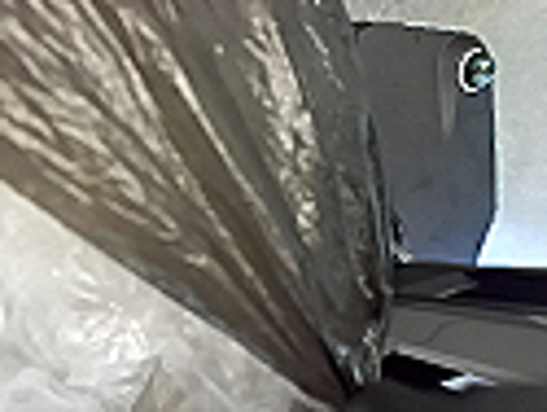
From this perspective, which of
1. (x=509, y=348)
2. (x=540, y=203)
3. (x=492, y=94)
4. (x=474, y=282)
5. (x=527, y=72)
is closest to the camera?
(x=509, y=348)

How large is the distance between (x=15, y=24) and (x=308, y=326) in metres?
0.12

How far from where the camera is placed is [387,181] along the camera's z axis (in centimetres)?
51.4

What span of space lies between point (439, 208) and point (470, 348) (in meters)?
0.35

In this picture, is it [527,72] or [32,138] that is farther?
[527,72]

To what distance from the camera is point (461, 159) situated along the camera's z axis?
568mm

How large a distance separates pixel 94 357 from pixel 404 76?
490mm

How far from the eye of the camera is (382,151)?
0.51 m

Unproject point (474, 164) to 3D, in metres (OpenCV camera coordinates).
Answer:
(0.284, -0.059, 0.581)

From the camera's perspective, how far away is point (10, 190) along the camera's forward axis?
125mm

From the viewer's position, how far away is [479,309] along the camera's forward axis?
25.7cm

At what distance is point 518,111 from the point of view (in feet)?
3.54

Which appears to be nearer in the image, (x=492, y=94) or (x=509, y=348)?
(x=509, y=348)

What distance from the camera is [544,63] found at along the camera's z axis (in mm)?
1082

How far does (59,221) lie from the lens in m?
0.11

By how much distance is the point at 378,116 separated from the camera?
501 millimetres

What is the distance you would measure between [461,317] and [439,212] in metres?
0.33

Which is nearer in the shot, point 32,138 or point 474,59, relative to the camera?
point 32,138

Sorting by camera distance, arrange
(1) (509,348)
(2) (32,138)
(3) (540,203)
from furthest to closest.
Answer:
(3) (540,203) > (1) (509,348) > (2) (32,138)

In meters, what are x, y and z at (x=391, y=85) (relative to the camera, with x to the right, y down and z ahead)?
(0.147, -0.151, 0.508)

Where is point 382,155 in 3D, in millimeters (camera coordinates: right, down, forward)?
(136, -63, 508)

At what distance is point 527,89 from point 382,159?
2.641ft

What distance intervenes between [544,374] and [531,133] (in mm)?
1103
